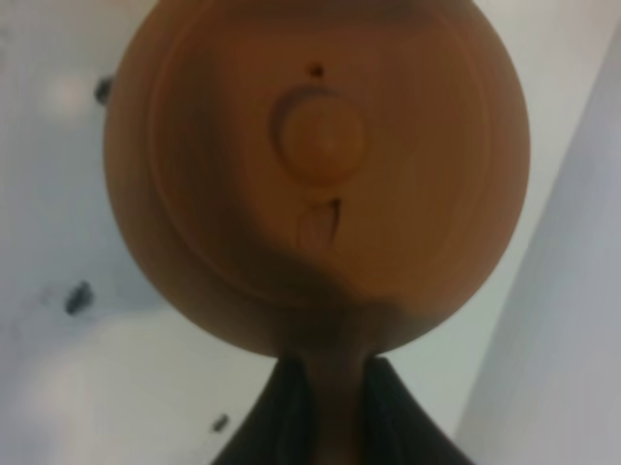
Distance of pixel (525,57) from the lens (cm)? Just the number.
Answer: 34.2
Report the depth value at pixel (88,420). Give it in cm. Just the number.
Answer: 22.6
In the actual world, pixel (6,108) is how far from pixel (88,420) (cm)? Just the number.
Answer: 12.3
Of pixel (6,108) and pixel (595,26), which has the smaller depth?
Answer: pixel (6,108)
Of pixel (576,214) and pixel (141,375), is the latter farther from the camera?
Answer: No.
